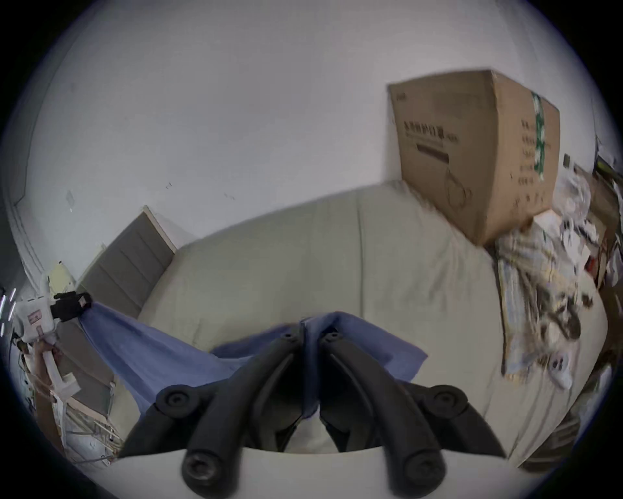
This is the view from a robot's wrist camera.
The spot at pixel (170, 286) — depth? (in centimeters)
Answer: around 73.1 centimeters
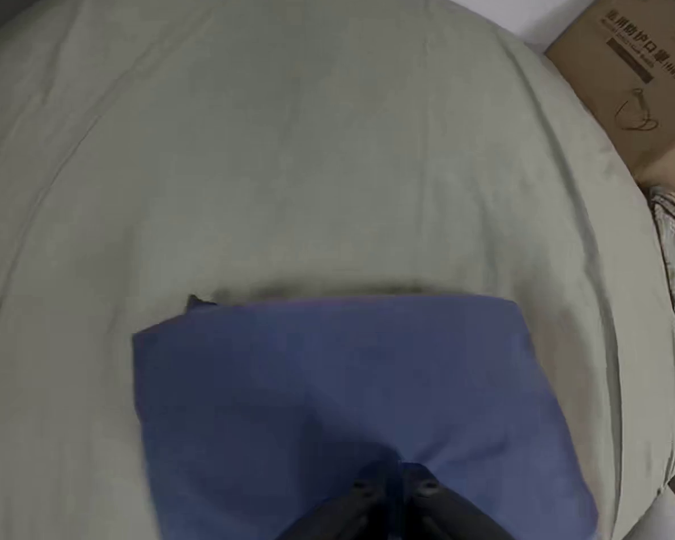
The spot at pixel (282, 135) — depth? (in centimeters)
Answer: around 22.3 centimeters
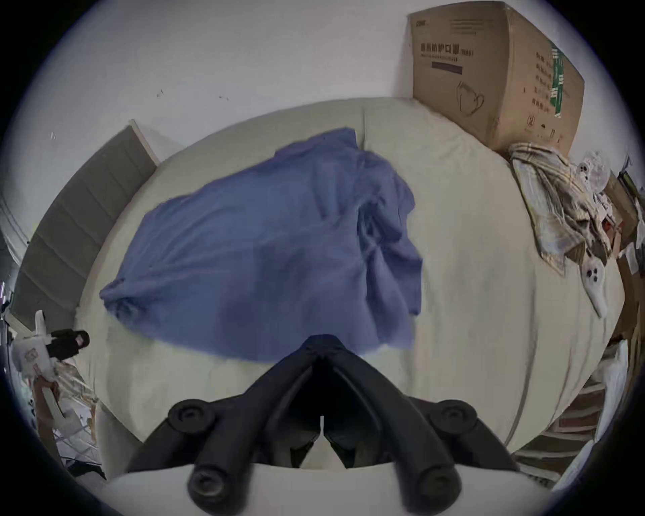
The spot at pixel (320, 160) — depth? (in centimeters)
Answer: around 32.3 centimeters
